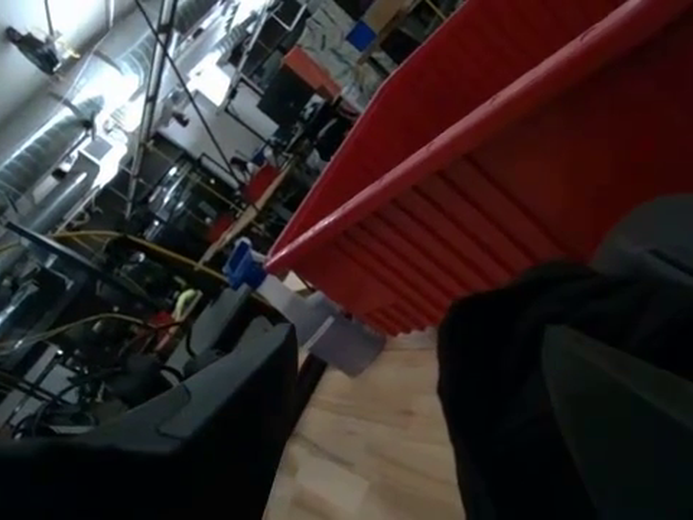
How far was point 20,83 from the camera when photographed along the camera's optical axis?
3.961 metres

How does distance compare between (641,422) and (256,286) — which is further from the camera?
(256,286)

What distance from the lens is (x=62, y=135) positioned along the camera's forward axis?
14.460ft

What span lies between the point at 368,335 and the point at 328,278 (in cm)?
21.1

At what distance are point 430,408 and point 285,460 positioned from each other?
0.352 meters

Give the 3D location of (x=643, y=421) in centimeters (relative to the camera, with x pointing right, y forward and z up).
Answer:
(4.6, 6.9, -2.5)

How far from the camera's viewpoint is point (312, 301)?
0.742 m

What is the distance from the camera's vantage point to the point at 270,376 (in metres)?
0.087

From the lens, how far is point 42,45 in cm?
380.8

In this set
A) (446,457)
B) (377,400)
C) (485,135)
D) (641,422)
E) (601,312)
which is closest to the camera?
(641,422)

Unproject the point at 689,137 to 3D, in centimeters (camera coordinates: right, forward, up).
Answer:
(19.7, 25.4, 7.0)

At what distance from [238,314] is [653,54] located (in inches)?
45.22

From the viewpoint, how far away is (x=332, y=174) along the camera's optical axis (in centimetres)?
73.4

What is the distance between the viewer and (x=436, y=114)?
2.631 feet

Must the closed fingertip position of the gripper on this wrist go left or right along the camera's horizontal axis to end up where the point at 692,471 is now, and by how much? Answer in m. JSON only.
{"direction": "right", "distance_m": 0.028}

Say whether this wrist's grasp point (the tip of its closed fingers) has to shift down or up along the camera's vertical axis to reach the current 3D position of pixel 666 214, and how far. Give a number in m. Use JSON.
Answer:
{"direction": "up", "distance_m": 0.041}

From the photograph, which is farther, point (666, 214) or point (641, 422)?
point (666, 214)

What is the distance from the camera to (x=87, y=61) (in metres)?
4.363

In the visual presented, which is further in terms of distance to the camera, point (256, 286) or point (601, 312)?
point (256, 286)

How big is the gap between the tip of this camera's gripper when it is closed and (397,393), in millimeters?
566

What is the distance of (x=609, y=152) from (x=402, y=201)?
0.551 feet

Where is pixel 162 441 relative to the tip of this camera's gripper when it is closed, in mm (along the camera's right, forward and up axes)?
(-41, -49, -3)

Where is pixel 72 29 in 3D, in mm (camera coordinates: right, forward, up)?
(-2300, 4095, 1942)

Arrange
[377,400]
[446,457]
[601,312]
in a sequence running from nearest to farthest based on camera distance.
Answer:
[601,312] → [446,457] → [377,400]

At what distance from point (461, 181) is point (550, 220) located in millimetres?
74

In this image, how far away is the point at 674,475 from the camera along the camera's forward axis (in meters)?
0.062

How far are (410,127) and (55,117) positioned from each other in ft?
14.560
